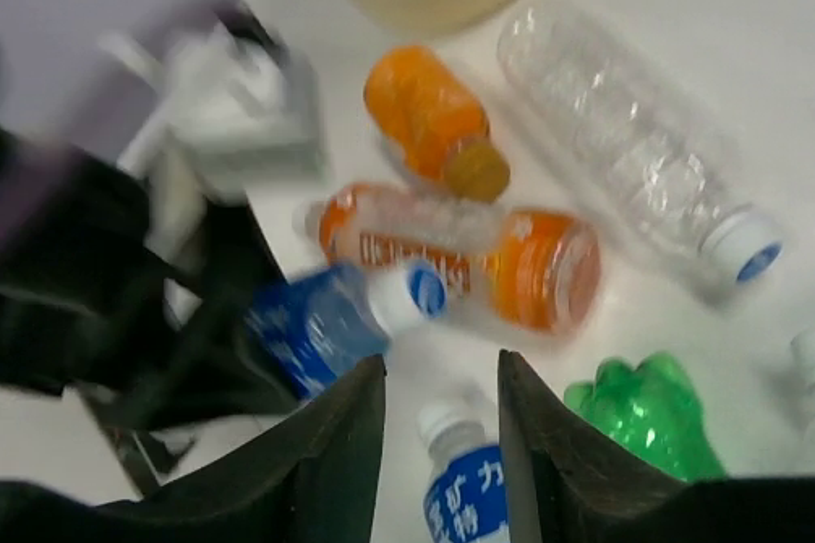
If the image were displayed upside down on a monitor, which of the green bottle at pixel <645, 407> or the white cap at pixel <742, 245> would a viewer see further up the screen?

the green bottle

Which direction, right or left, do you sweep the white cap at pixel <742, 245> to get it closer to the gripper, as the camera sees it?

left

